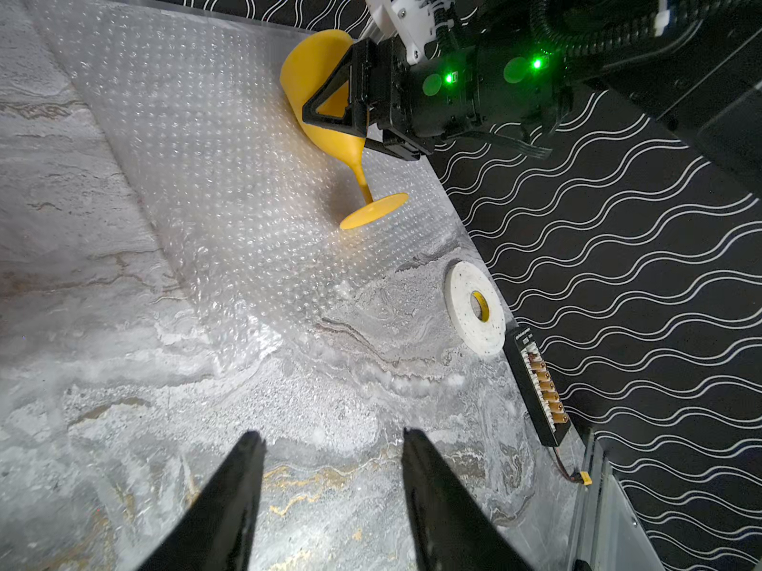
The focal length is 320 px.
<question>Side offset from my fingertips to the white tape roll?</question>
<answer>19.4cm to the right</answer>
<question>How far is the bubble wrap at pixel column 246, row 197 from me, looking through this camera?</question>
<answer>28.6cm</answer>
<question>how to center the jaws on the bubble wrap? left or right, up or down, how much</question>
<answer>8.2cm to the left / 1.6cm up</answer>
<question>What is the remaining forward travel for the fingers to reach the white tape roll?</question>
<answer>33.3cm</answer>
